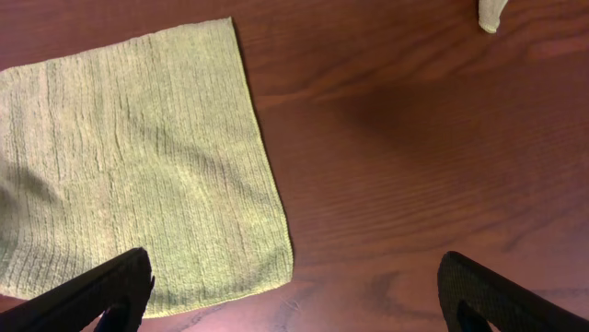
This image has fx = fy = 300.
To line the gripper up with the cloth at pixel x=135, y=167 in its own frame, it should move 16.6 cm left and 6.2 cm down.
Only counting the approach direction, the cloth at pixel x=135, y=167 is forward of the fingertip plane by 21.1 cm.
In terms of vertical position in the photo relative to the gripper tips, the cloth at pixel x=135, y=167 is further up.
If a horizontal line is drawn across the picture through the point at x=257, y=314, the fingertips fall above it.
